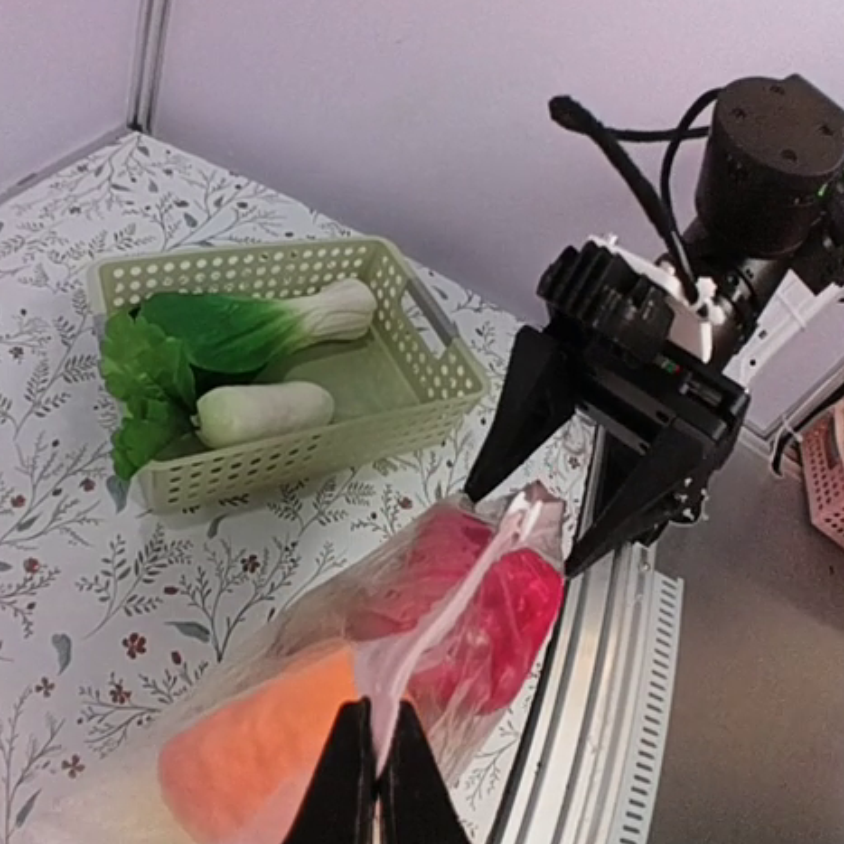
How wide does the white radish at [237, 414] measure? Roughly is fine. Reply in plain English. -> The white radish at [237, 414] is approximately 41 mm in width.
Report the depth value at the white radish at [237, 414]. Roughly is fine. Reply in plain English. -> The photo places the white radish at [237, 414] at a depth of 430 mm.
